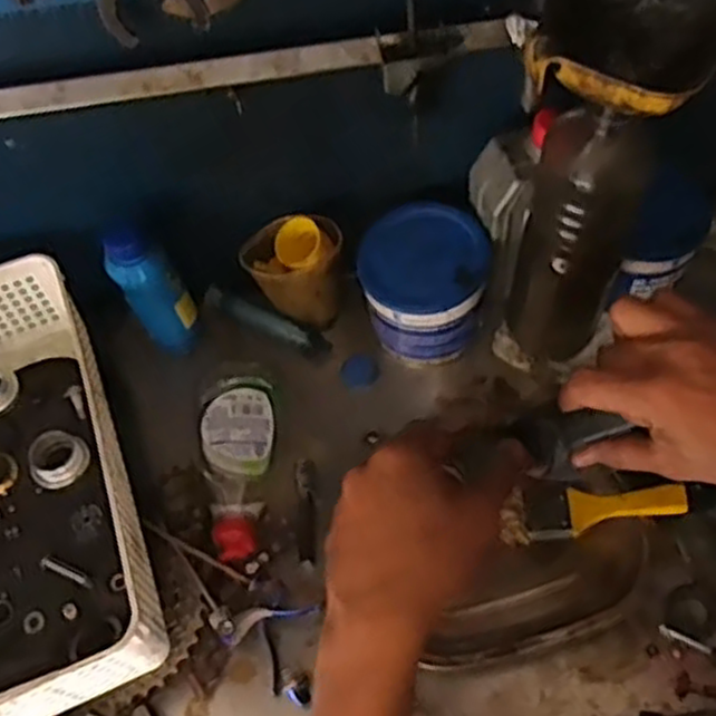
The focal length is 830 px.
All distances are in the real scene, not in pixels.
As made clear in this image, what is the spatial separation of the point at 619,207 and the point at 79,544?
0.45 meters

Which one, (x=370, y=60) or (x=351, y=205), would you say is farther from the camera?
(x=351, y=205)

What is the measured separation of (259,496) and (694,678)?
1.130ft

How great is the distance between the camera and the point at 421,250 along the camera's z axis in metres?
0.66

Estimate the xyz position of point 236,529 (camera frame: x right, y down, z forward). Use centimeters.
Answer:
(-9.0, 12.9, 62.7)

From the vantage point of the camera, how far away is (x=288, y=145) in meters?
0.67

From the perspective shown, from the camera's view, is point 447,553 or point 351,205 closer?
point 447,553

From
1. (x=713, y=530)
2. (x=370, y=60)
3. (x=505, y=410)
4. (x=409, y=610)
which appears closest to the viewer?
(x=409, y=610)

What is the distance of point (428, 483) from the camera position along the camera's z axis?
424 mm

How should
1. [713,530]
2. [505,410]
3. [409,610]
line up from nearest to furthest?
[409,610] < [713,530] < [505,410]

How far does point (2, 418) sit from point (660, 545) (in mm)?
521

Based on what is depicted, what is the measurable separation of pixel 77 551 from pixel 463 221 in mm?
385

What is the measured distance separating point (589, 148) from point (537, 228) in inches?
2.73

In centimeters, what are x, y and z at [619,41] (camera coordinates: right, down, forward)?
(15.2, -18.4, 47.6)

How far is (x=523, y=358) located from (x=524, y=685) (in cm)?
26.5

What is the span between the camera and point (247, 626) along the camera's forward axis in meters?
0.59

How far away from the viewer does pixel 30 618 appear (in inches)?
23.23

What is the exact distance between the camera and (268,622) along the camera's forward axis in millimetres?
602

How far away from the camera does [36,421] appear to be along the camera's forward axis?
2.231 ft

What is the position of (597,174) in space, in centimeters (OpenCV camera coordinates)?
(15.6, -11.9, 53.2)

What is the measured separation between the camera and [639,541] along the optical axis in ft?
1.96

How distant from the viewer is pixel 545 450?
1.696 feet
